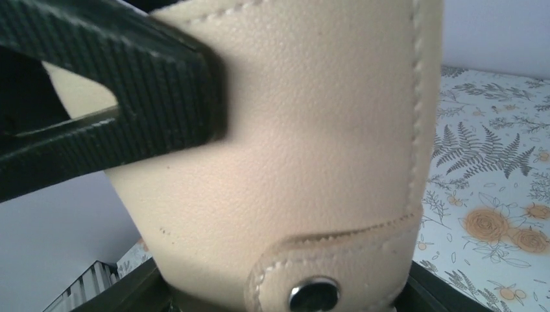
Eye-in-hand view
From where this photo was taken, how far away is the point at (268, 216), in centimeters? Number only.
5.8
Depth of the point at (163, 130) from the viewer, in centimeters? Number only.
4.7
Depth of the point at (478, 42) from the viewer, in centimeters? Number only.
45.3
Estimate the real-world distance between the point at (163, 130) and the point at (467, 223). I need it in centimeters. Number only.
40.2
